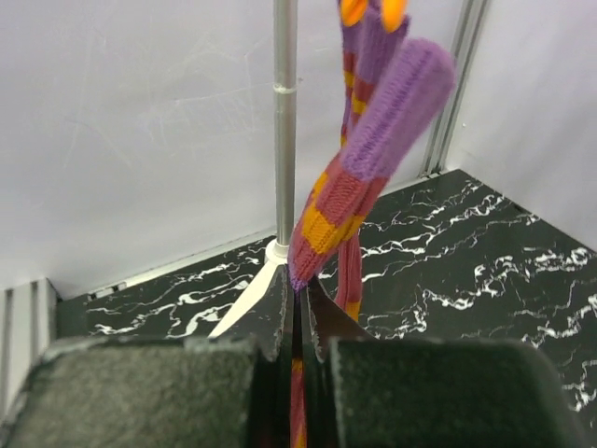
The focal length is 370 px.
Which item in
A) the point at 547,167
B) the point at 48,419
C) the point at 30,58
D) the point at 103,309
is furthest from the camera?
the point at 547,167

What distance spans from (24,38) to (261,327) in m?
0.43

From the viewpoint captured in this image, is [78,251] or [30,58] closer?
[30,58]

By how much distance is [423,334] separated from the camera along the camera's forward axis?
448 millimetres

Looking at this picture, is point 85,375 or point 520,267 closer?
point 85,375

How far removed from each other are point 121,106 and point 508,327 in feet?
1.80

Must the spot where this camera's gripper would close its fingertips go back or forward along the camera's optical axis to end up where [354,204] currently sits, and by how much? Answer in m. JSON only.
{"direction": "back", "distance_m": 0.039}

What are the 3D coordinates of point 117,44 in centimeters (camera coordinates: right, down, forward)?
(-20.2, -20.0, 39.4)

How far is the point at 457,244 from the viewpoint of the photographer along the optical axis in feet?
1.89

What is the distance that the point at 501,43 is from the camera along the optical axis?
588 mm

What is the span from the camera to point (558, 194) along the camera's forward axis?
23.12 inches

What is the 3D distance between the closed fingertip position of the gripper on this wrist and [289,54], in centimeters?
26.7

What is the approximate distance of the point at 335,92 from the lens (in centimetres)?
56.6

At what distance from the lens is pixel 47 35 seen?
363mm

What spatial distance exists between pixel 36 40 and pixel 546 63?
0.66m

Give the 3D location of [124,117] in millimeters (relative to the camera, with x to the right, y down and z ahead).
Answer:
(-215, -134, 439)

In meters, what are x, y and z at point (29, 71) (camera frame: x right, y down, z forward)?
(-0.281, -0.161, 0.372)

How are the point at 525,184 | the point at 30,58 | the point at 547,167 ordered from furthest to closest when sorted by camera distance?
the point at 525,184 → the point at 547,167 → the point at 30,58

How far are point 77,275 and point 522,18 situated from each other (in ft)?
2.52

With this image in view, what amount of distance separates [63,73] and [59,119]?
52 millimetres

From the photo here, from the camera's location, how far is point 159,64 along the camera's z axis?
42.6 centimetres

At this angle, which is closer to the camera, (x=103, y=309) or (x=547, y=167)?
(x=103, y=309)

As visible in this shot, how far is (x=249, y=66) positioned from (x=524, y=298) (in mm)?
483

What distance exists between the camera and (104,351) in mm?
33

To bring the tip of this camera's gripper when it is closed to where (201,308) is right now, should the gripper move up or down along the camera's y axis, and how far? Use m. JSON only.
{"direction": "down", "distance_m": 0.086}

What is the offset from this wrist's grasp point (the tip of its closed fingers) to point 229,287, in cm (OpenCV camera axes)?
(-9.8, 6.2, 35.4)

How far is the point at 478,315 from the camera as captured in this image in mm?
470
